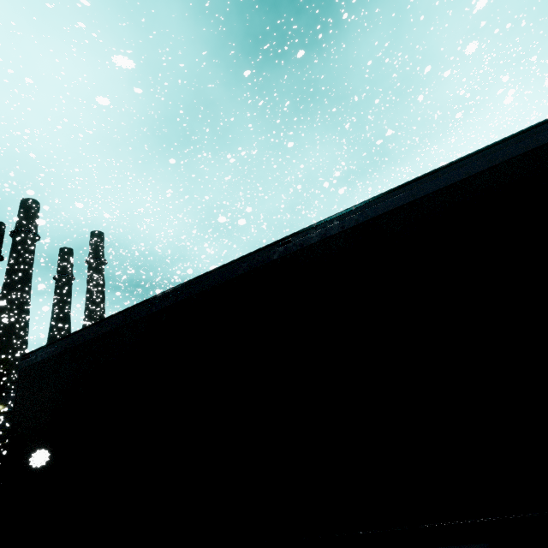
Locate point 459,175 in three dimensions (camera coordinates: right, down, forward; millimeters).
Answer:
(1787, -953, 2641)

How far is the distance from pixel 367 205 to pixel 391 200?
9.7 inches

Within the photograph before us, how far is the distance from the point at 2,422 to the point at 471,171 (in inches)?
2427

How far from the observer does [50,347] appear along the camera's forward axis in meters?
4.43

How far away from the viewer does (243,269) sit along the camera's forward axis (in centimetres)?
332

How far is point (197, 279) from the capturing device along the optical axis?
363cm

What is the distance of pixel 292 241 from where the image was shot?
322cm

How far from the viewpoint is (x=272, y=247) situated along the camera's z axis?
3.31 metres

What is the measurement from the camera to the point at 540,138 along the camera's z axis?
2.45 metres

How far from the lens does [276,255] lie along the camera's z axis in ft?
10.5

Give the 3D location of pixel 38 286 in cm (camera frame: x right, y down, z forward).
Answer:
(-667, 35, 778)

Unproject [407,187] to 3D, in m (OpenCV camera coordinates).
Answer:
(1.39, -0.91, 2.86)

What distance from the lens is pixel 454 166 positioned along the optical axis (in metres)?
2.73

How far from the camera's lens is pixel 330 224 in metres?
3.09
